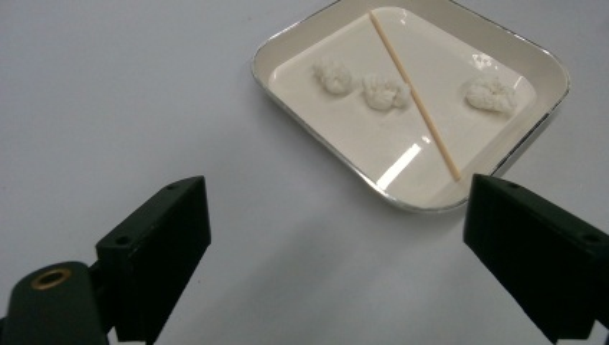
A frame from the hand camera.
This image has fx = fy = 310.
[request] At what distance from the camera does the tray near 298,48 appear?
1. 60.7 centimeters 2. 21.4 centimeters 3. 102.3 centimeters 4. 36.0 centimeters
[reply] 2. 21.4 centimeters
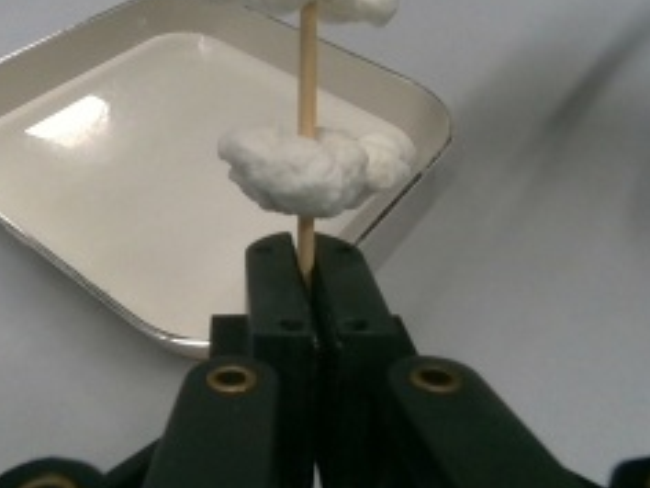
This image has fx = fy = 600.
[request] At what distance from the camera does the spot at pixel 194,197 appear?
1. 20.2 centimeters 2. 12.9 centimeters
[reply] 1. 20.2 centimeters
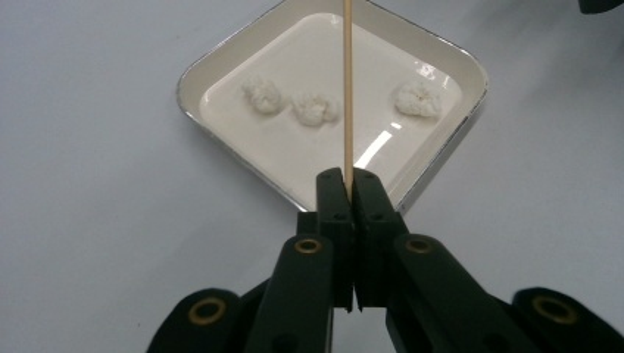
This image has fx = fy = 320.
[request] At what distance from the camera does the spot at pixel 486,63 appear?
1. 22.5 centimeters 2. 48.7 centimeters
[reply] 1. 22.5 centimeters
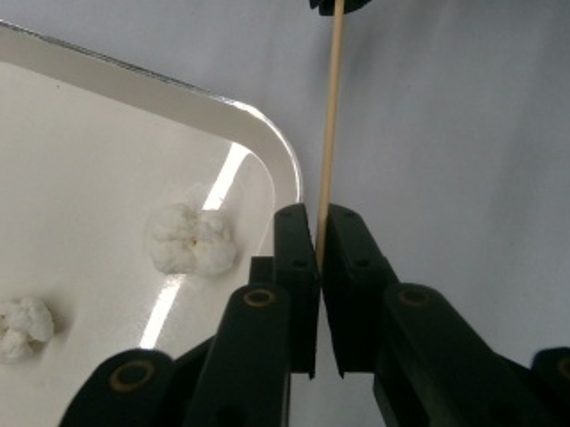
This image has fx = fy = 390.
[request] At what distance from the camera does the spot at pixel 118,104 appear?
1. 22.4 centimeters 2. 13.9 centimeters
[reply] 2. 13.9 centimeters
